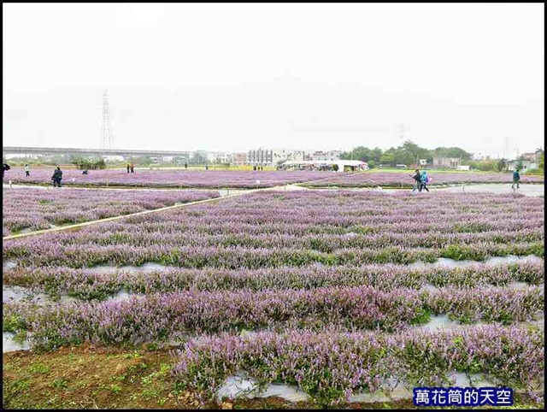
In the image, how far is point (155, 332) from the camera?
3.90 meters

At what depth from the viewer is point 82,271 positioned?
6.10 m

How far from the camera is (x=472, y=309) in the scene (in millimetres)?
4523

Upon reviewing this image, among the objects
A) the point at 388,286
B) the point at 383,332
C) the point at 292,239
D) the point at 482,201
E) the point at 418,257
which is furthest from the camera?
the point at 482,201

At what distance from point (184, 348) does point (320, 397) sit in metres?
1.63

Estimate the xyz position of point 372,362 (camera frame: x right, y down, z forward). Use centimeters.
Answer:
(93, 147, 320)

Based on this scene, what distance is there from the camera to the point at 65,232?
9.49 m

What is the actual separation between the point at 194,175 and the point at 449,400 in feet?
169

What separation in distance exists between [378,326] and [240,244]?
16.6 feet

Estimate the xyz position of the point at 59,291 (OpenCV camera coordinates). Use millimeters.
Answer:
(-3374, 1340, 5371)

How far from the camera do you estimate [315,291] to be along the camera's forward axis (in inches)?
191

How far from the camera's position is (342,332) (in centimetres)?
379

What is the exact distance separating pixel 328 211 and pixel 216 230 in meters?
5.34

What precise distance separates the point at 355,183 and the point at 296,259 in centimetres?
2904

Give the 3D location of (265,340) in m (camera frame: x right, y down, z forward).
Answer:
(-0.08, 1.36, 3.45)

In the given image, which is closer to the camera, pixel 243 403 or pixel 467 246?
pixel 243 403

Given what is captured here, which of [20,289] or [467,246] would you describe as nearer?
[20,289]

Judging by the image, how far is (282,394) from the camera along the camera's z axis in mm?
3006

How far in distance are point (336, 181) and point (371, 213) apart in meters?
23.5

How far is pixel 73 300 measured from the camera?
200 inches

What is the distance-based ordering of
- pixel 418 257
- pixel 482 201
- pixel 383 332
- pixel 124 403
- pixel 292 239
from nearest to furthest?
pixel 124 403, pixel 383 332, pixel 418 257, pixel 292 239, pixel 482 201

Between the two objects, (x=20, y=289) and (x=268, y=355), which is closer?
(x=268, y=355)

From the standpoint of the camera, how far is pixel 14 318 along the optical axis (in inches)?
171
